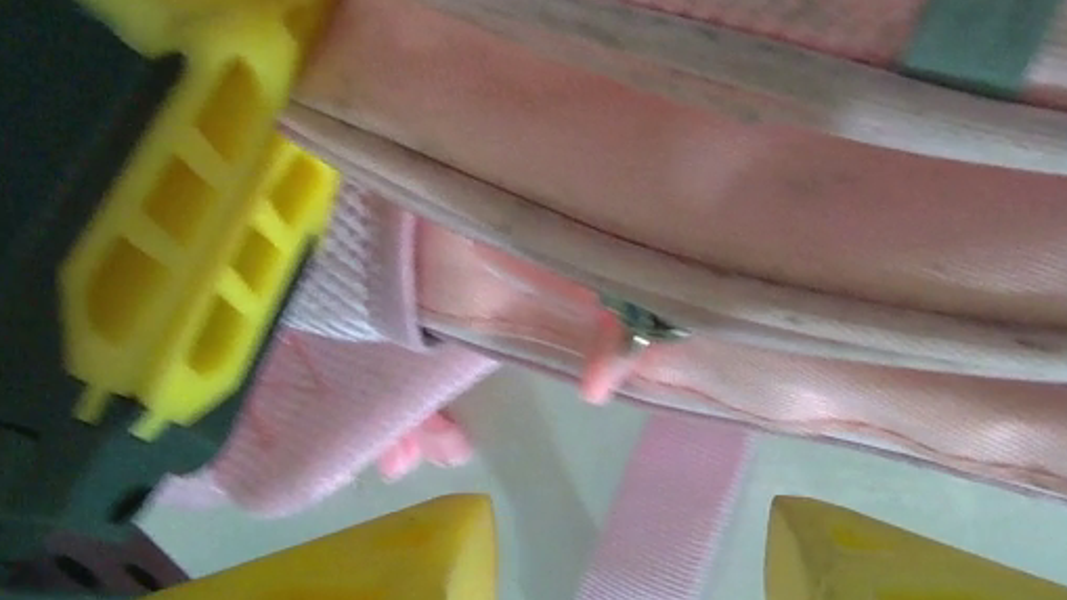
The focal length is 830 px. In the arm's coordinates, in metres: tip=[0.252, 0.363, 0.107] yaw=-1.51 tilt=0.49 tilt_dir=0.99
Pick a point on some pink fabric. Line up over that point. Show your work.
Pink fabric: at (640, 590)
Where the gripper would land: (798, 330)
Gap right in the image ≈ -0.036 m
Gap up in the image ≈ -0.073 m
Image right, in the arm's axes = (cos(yaw), sin(yaw)) = (cos(-1.51), sin(-1.51)) = (0.061, -0.998)
Image up, in the arm's axes = (-sin(yaw), cos(yaw)) = (0.998, 0.061)
Move = gap right × image right + gap up × image up = -0.036 × (0.061, -0.998) + (-0.073) × (0.998, 0.061) = (-0.075, 0.031) m
Goal = tip + move = (0.252, 0.363) + (-0.075, 0.031) = (0.177, 0.394) m
Length of the move = √((-0.075)² + 0.031²) = 0.081 m
Lined up before the move (within 0.02 m)? 0.081 ≥ 0.02, so no
